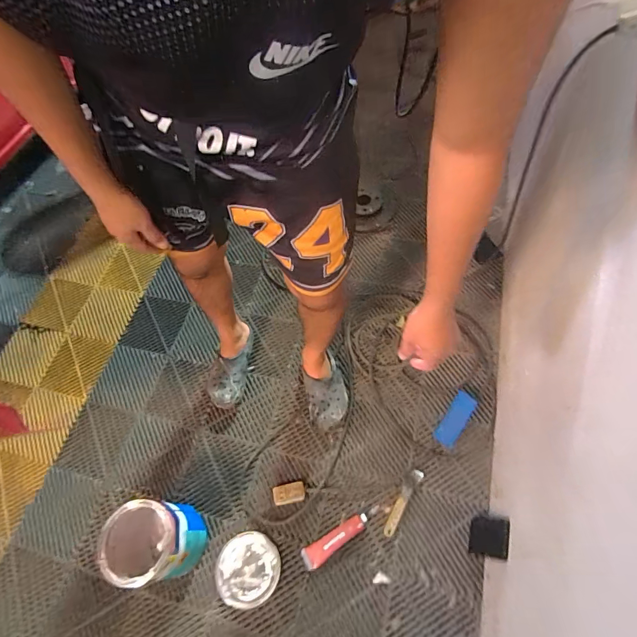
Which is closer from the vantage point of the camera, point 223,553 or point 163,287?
point 223,553

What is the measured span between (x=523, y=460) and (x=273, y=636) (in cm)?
66.4

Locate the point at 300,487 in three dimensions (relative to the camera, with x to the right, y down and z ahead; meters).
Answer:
(-0.046, 0.437, 1.044)

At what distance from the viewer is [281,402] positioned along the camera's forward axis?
1148mm

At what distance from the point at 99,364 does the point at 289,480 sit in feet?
2.295

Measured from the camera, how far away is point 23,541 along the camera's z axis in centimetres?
102.7

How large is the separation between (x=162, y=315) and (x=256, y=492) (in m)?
0.657

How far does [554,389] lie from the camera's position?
0.731 m

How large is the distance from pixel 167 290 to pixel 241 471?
667 millimetres

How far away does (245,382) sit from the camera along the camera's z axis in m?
1.168

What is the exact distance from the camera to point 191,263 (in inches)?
32.45

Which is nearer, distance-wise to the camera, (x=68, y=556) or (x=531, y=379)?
(x=531, y=379)

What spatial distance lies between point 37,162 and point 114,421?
1142 mm

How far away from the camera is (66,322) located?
1.346 m

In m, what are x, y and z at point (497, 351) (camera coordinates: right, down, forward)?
(0.509, 0.093, 1.145)

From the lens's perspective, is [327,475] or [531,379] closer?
[531,379]

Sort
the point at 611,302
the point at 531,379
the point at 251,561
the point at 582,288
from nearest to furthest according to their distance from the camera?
the point at 611,302, the point at 582,288, the point at 531,379, the point at 251,561

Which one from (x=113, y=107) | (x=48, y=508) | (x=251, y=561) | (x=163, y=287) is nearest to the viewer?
(x=113, y=107)

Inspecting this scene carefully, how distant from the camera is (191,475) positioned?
1.081 metres

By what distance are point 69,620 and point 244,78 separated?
3.868 ft

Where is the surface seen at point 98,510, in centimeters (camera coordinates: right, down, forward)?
(-57.5, 50.1, 105.3)

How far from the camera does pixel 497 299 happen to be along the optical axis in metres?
1.232

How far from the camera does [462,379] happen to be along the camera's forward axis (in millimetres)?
1110
